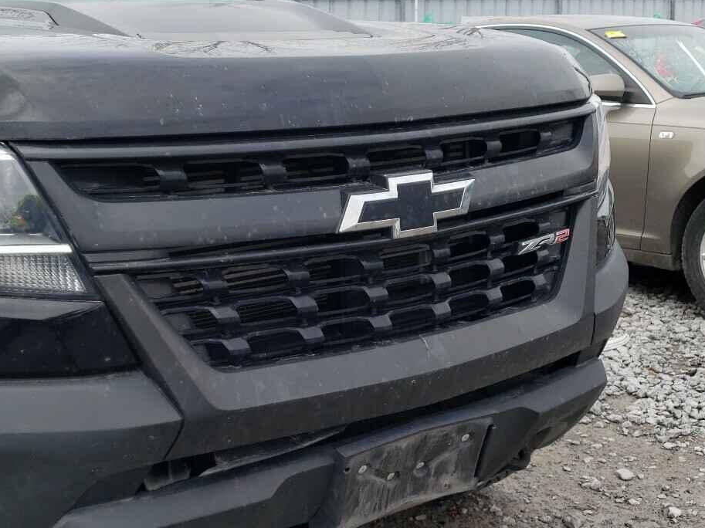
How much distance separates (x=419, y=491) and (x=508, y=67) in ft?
2.91

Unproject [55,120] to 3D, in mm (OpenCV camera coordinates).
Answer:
(-457, -222, 1458)

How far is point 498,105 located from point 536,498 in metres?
1.58

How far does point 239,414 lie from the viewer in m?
1.56

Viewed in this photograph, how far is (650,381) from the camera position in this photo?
4.15 m

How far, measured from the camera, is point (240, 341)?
1.60 m

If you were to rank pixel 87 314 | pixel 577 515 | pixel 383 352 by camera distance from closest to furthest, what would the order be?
pixel 87 314
pixel 383 352
pixel 577 515

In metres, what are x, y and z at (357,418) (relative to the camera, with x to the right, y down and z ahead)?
(0.01, 0.27, 1.71)

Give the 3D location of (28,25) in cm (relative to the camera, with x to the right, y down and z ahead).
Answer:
(-67, -49, 196)

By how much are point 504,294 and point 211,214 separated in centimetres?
74

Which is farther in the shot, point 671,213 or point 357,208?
point 671,213

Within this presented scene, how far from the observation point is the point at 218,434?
5.09 feet

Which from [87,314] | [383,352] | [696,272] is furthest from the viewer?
[696,272]

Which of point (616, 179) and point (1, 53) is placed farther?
point (616, 179)

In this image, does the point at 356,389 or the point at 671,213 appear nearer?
the point at 356,389

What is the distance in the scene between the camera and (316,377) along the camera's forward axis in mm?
1655

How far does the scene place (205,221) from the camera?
1.55m

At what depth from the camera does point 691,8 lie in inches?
766

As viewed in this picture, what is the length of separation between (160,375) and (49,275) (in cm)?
23

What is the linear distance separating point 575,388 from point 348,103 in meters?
0.86

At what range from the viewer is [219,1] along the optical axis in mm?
2930

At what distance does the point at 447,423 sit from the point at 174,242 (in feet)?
2.24

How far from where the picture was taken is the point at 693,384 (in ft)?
13.5
